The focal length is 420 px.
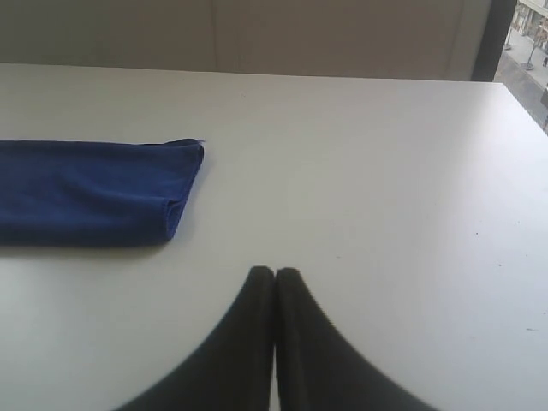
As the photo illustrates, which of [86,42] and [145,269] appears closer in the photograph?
[145,269]

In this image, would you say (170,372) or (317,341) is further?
(170,372)

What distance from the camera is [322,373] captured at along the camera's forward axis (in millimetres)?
69

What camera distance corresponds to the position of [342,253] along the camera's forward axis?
36.1 centimetres

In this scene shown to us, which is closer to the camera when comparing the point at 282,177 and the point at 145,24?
the point at 282,177

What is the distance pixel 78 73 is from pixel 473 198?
25.34 inches

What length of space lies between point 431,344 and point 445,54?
91.2 cm

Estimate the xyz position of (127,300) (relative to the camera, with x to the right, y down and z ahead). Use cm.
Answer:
(-11.0, 8.4, 31.9)

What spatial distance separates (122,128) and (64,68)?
0.932 feet

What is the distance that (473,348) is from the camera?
0.940ft

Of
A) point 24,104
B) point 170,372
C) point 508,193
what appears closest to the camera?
point 170,372

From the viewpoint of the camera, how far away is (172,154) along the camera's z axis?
471 millimetres

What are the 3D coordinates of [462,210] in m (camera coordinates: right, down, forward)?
(0.185, 0.021, 0.413)

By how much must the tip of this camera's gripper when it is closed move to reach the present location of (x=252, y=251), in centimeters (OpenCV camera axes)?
(-1.7, 2.2, 24.2)

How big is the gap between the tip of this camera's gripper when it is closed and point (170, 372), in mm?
182

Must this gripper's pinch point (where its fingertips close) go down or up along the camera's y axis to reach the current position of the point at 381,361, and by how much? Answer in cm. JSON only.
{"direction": "down", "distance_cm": 8.2}

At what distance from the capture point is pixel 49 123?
56.2cm

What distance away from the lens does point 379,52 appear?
3.288 feet

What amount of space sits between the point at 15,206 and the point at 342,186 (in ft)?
1.05

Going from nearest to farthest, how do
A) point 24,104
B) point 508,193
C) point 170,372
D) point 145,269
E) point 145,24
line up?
1. point 170,372
2. point 145,269
3. point 508,193
4. point 24,104
5. point 145,24

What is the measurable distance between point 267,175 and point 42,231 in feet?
0.72

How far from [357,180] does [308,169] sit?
55 mm

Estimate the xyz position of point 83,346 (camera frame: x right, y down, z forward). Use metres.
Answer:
(-0.127, 0.106, 0.287)

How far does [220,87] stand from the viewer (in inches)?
26.51

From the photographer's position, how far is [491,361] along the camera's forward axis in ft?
0.91

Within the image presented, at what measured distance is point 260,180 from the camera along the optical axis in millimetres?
454

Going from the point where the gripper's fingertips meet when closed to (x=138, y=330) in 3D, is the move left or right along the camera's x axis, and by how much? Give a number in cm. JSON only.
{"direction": "left", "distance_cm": 9.4}
